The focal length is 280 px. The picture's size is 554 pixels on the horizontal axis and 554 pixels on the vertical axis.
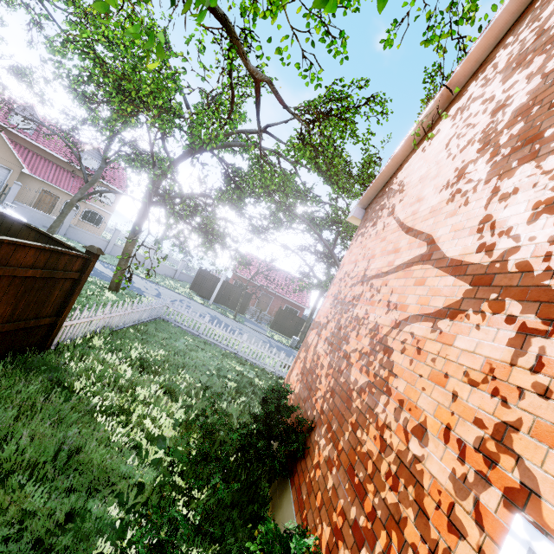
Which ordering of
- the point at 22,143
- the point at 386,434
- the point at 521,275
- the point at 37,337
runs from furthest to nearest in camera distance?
the point at 22,143
the point at 37,337
the point at 386,434
the point at 521,275

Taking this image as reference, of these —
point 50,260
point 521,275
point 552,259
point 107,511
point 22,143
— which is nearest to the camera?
point 552,259

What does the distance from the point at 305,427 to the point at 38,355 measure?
5192 mm

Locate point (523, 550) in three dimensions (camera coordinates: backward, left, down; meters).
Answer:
(-1.43, -1.27, 1.41)

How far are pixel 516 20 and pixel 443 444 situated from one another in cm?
654

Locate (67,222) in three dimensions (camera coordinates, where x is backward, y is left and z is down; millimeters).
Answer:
(-23047, 17393, -4573)

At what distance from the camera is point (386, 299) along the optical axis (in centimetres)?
425

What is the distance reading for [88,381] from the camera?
5.79 m

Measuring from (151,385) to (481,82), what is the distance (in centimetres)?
869

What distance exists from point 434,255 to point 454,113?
3464 millimetres

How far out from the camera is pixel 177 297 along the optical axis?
21.8 meters

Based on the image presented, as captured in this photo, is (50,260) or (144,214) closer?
(50,260)

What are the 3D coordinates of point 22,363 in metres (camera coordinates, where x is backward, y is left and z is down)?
(-4.97, 4.56, 1.55)

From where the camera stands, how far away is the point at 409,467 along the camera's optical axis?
2365mm

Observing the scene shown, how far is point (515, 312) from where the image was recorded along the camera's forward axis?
2.12 metres

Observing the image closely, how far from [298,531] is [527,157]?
3.96 m

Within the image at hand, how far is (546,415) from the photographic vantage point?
1623mm

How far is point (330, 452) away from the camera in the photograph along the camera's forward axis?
3709mm

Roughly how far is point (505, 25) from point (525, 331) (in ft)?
18.6

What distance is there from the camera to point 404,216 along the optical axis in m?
5.14

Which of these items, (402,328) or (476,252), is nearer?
(476,252)

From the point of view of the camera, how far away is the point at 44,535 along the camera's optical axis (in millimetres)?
2822

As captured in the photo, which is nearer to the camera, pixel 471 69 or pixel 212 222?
pixel 471 69
